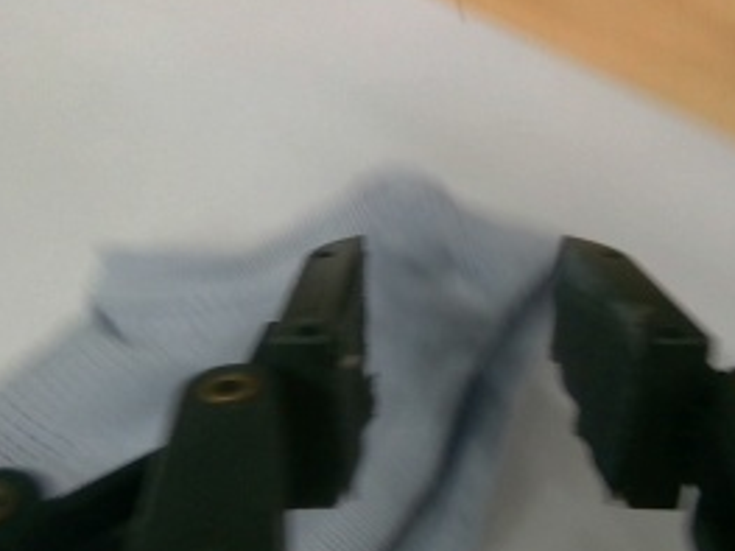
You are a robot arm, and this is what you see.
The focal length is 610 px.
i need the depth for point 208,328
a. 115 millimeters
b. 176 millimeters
b. 176 millimeters
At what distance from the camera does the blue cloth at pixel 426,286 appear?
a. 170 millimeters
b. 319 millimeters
a. 170 millimeters
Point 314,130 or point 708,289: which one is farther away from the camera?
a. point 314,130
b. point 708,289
a. point 314,130
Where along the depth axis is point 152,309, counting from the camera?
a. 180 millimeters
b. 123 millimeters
a. 180 millimeters
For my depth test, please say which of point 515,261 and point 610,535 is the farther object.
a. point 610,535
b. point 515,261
b. point 515,261
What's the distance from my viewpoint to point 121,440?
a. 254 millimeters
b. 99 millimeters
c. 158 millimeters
c. 158 millimeters
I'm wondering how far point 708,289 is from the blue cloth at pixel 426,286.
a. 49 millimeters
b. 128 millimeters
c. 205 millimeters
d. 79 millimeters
d. 79 millimeters
